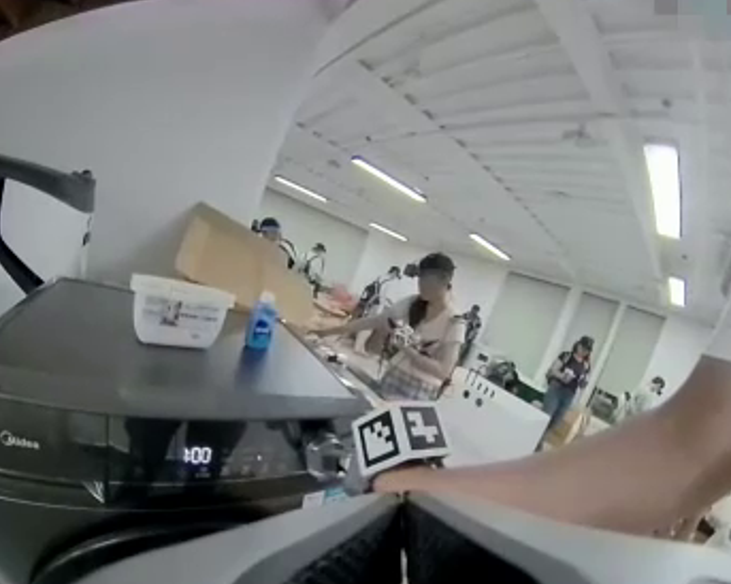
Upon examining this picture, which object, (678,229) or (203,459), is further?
(678,229)

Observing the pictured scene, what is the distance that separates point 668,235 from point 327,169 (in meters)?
4.654

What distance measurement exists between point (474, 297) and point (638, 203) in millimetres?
3449

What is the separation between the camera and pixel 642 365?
3.459 metres

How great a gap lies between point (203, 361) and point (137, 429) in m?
0.194

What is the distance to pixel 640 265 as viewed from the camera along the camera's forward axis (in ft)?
10.617

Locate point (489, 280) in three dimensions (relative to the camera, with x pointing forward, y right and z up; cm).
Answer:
(537.7, 214.9, 23.8)

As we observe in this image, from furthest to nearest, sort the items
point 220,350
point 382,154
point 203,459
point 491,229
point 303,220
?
point 303,220
point 491,229
point 382,154
point 220,350
point 203,459

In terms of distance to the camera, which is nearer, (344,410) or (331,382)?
(344,410)

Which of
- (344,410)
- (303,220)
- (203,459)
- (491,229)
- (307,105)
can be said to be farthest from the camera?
(303,220)

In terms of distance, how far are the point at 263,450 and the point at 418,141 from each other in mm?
3644

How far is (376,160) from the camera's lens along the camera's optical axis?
4479mm

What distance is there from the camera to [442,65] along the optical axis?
6.806 ft

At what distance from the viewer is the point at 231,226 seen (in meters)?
1.636

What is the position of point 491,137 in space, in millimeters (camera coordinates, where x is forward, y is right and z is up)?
(2702, 1110, 1434)

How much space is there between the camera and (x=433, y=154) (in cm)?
356.0

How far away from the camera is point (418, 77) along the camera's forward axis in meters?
2.357

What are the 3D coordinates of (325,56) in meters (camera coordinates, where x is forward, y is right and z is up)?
(2.085, -0.308, 1.690)

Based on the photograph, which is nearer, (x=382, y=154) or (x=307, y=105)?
(x=307, y=105)

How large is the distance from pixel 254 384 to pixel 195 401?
11.6 cm

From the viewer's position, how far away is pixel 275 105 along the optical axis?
1670 millimetres

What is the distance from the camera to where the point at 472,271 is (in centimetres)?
551.8

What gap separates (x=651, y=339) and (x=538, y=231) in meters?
2.266
